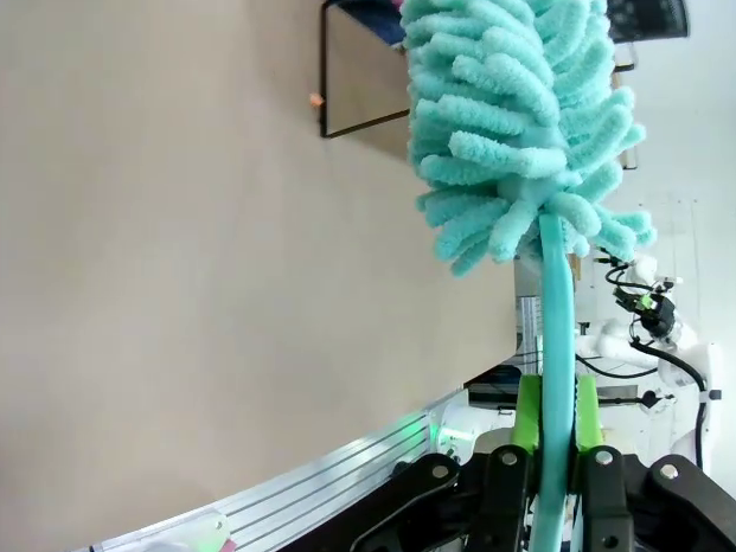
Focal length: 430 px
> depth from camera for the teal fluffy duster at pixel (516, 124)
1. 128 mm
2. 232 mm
1
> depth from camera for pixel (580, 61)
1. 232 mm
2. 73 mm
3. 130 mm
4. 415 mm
3
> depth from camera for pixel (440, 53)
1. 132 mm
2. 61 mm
1
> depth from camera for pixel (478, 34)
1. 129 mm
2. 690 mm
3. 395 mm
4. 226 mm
1
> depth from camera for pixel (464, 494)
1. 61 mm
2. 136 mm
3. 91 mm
3
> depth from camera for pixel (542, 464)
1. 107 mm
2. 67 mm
1
